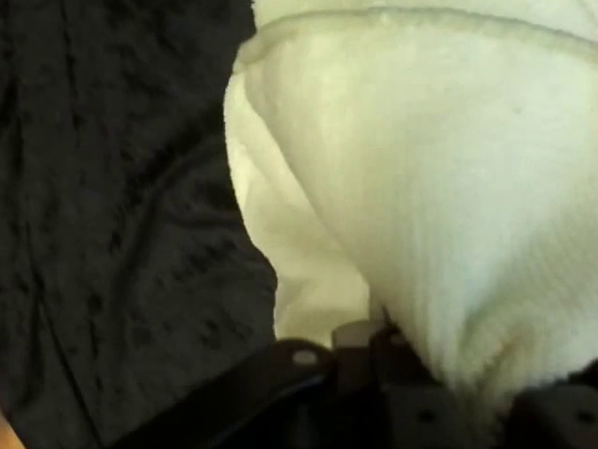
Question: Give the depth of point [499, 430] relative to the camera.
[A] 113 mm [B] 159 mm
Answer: [A]

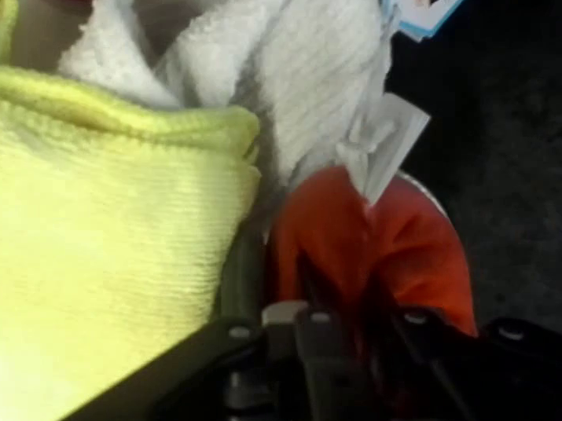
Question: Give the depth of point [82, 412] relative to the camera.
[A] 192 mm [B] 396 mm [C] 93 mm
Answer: [C]

